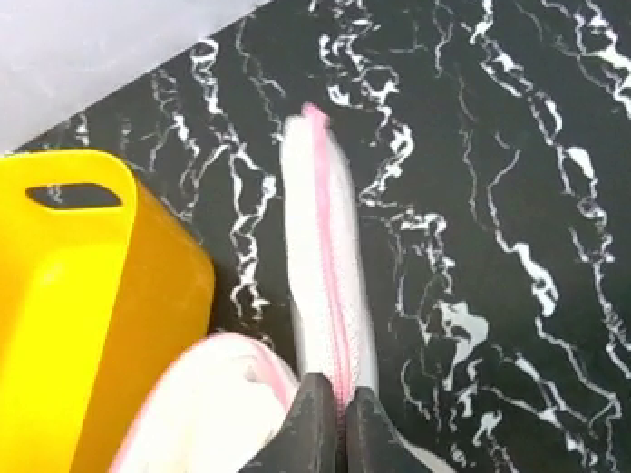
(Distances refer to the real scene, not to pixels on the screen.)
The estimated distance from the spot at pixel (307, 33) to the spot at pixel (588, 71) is 235 millimeters.
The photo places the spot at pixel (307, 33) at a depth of 606 millimeters.
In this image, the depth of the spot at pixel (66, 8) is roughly 606 millimeters.
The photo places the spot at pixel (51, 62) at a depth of 642 millimeters.
